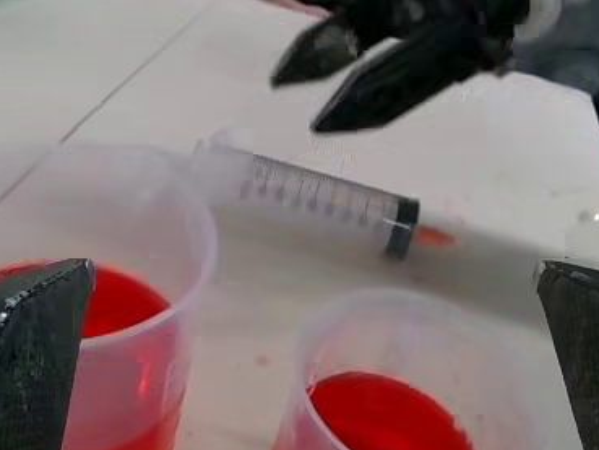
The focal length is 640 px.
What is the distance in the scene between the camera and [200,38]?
0.562 m

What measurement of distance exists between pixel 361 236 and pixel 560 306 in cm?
27.4

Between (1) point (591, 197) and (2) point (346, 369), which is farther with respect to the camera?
(1) point (591, 197)

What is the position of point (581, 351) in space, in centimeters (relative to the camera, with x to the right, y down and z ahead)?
(3.8, 1.7, 9.0)

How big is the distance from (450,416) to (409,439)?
0.016 m

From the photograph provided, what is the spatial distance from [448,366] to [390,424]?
0.097 ft

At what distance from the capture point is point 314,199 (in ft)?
1.211

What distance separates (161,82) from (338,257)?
217 mm

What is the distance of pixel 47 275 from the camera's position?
0.278 feet

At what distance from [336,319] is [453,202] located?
0.796ft

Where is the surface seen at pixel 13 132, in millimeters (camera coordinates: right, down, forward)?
(-178, -58, 388)

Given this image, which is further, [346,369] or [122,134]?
[122,134]

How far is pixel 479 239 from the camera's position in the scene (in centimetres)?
41.6

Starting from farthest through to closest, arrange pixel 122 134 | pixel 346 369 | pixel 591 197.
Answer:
pixel 591 197 > pixel 122 134 > pixel 346 369

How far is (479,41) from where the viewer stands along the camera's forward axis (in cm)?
28.4

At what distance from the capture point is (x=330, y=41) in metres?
0.331

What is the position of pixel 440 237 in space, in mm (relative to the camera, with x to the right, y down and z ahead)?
(87, 8, 405)

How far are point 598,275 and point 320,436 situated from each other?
0.365 feet

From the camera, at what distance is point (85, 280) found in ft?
0.310

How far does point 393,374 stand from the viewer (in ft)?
0.787

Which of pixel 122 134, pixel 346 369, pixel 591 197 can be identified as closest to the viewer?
pixel 346 369

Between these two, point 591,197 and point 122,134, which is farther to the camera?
point 591,197

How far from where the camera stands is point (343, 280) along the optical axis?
1.138 feet
